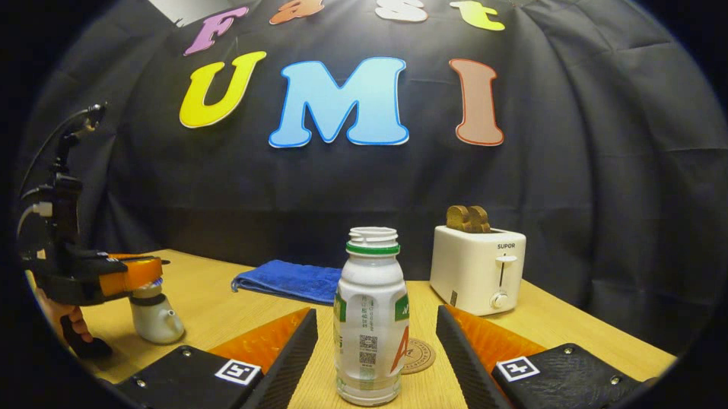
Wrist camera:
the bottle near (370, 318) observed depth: 0.155 m.
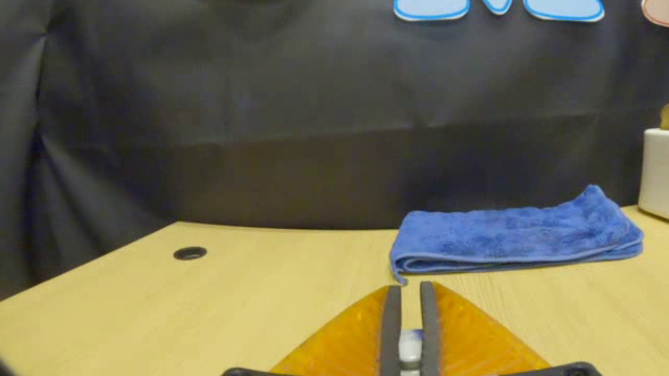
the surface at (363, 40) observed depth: 0.476 m.
